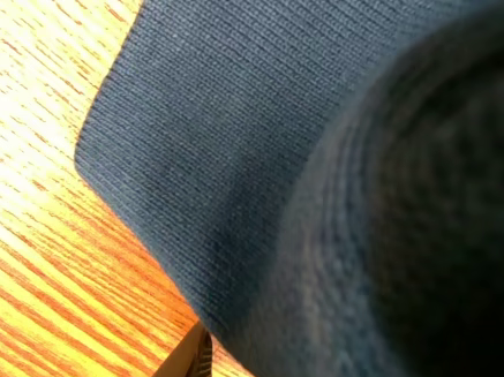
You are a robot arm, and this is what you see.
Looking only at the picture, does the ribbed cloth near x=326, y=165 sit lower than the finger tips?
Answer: no
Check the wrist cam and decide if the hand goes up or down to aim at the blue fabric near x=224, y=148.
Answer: up
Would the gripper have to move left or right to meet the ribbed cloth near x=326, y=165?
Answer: right
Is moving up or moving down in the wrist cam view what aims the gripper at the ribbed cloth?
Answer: up
